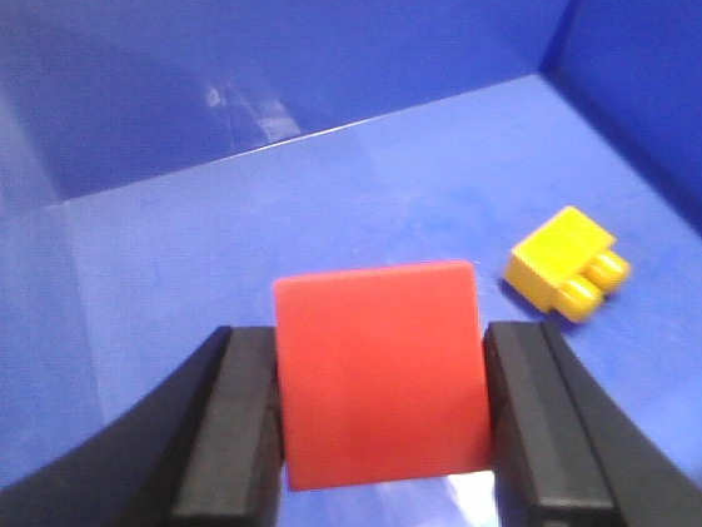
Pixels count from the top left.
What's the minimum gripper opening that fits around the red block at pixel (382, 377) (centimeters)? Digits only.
3.4
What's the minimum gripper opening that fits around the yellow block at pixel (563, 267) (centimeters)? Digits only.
6.9
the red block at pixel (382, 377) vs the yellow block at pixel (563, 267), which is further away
yellow block
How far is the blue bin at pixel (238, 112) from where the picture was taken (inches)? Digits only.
17.7
